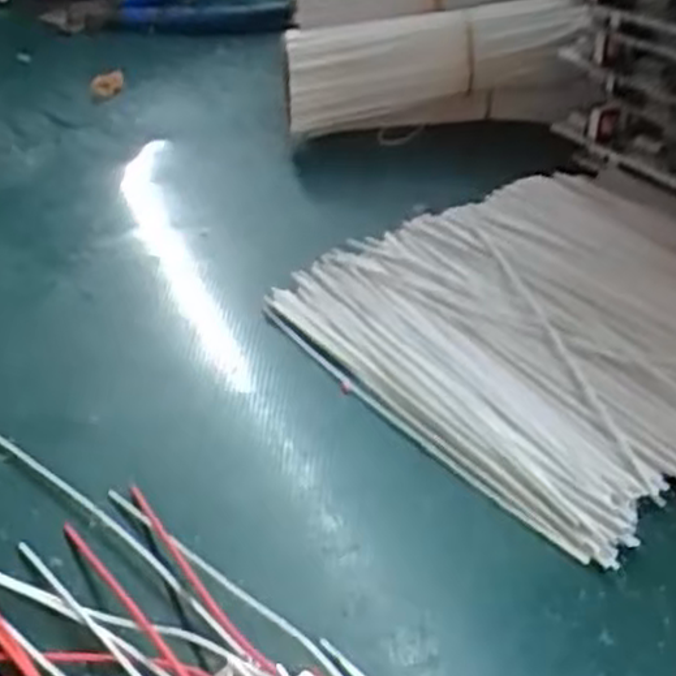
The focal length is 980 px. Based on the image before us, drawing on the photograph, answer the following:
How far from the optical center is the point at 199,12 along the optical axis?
51.2 centimetres

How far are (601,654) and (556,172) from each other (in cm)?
20.1

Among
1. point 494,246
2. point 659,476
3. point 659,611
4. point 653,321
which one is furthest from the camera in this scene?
point 494,246

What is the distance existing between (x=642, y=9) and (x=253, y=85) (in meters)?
0.19

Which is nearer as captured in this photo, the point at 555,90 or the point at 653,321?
the point at 653,321

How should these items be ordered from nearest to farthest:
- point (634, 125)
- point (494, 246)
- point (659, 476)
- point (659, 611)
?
point (659, 611), point (659, 476), point (494, 246), point (634, 125)

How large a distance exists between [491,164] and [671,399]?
131mm

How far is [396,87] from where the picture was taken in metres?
0.38

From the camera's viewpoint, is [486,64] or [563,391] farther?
[486,64]

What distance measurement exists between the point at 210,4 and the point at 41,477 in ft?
1.09

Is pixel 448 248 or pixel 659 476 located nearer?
pixel 659 476

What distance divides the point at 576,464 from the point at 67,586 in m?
0.13

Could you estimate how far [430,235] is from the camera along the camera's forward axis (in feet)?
1.09

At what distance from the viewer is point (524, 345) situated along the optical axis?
281 mm

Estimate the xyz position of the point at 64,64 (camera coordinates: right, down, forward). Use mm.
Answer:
(-147, -147, 527)

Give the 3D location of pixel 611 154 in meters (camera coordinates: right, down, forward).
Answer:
(0.099, -0.067, 0.366)

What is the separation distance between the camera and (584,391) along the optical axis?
0.27m

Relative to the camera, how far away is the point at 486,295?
0.979 ft

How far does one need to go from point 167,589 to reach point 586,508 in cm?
10.0

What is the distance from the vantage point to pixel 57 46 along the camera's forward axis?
21.79 inches

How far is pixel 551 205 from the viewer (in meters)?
0.34

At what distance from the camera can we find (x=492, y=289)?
300 mm

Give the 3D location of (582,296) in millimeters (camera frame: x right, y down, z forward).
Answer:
(73, -12, 298)
